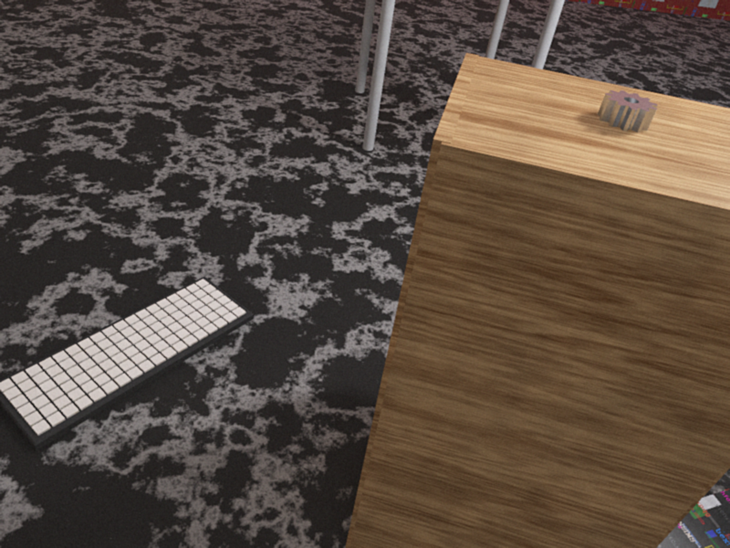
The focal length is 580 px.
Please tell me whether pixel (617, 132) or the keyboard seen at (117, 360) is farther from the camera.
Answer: keyboard seen at (117, 360)
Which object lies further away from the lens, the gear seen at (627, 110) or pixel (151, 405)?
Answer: pixel (151, 405)
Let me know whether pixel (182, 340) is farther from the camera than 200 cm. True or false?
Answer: false
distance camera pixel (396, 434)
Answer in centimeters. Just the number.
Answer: 52.5
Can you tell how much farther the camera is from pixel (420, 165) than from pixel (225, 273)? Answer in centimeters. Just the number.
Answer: 41.6
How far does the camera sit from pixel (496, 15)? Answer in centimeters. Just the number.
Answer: 166.8
